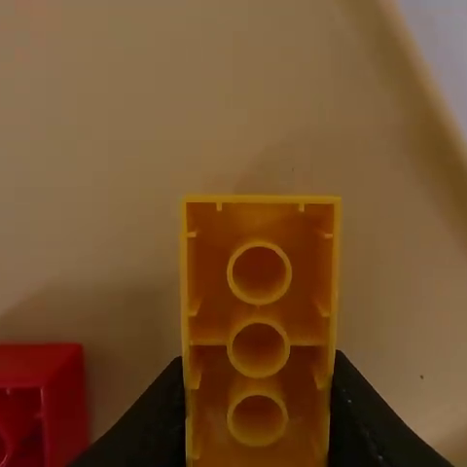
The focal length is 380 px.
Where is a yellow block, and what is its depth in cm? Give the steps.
Position in the image: (207, 320)
Edges: (182, 331), (335, 331)
Size in the image = 335 - 182 = 153 px
Actual size ≈ 3.2 cm
Distance = focal length × actual size / size in the image = 380 × 3.2 / 153 = 7.9 cm
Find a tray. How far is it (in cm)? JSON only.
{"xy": [132, 125], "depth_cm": 9.6}
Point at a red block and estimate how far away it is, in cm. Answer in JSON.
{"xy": [62, 394], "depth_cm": 8.8}
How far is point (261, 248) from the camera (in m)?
0.083
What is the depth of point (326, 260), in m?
0.081
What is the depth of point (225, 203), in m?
0.078
